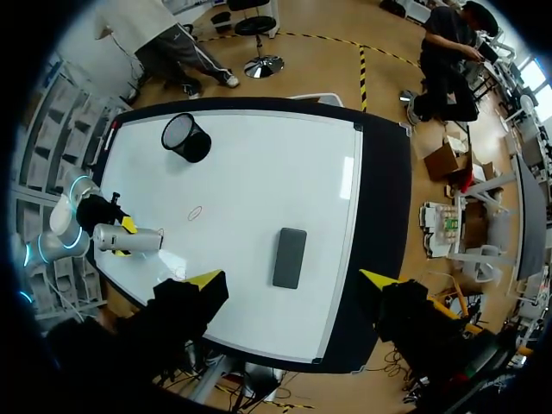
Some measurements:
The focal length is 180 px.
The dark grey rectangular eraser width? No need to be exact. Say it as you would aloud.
Forty-seven millimetres.
